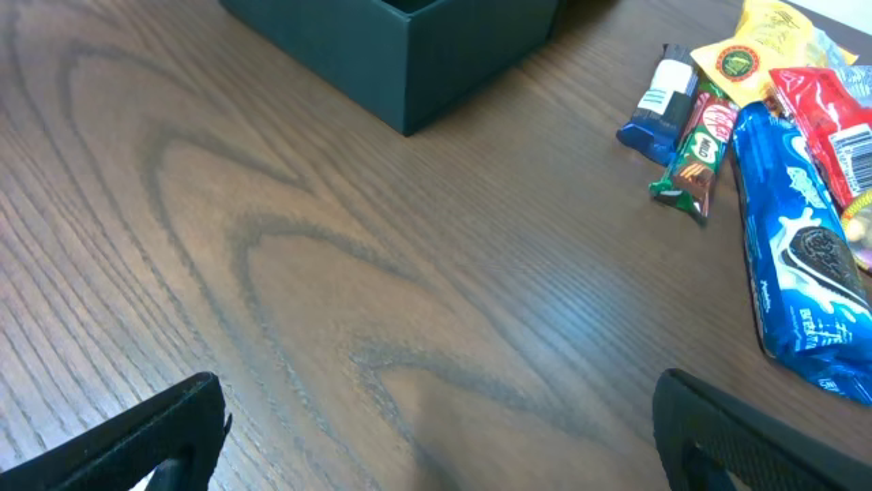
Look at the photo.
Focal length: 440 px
1. would moving the gripper left put more distance between it and the blue cookie packet at (807, 285)?
Yes.
2. Based on this camera view, which vertical direction (up or down) moves the gripper toward the red packet at (834, 122)?
up
3. How should the gripper move sideways to get away from the yellow snack packet at (777, 41): to the left or to the right?
left
4. Image-space vertical direction of the blue cookie packet at (807, 285) relative to the yellow snack packet at (777, 41): up or down?
down
5. Should the red packet at (834, 122) go left or right, in this view, to end up in line with the gripper?
left
